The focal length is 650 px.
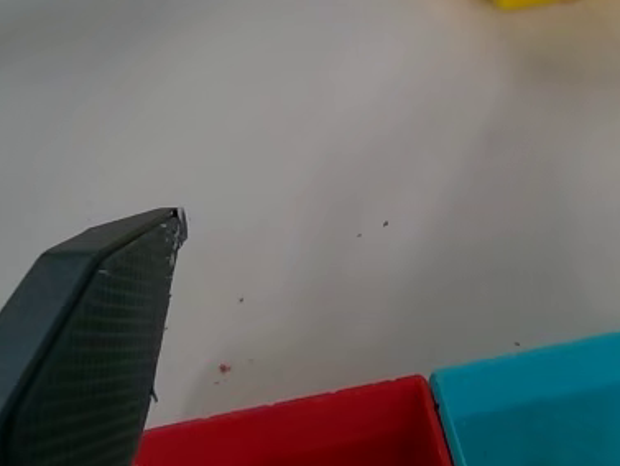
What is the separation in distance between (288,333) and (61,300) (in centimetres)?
13.6

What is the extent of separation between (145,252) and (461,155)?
6.97 inches

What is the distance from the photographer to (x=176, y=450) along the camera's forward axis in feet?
0.520

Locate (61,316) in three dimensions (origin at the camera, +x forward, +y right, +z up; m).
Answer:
(0.069, -0.025, -0.008)

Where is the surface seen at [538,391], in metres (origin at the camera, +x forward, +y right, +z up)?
(0.167, 0.059, -0.041)

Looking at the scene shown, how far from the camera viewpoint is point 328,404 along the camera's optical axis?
0.155 meters

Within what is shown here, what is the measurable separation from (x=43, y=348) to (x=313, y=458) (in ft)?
0.370

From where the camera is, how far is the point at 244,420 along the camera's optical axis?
6.11 inches

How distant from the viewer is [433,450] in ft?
0.504

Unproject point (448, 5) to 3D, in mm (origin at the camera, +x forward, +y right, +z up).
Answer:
(305, 67, 111)

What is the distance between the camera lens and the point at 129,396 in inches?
3.29

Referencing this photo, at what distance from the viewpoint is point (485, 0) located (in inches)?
12.08

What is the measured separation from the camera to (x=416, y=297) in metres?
0.209

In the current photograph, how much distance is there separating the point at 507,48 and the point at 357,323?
0.157 meters

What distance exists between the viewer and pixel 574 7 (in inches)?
11.86

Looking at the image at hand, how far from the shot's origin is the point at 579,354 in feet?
0.532
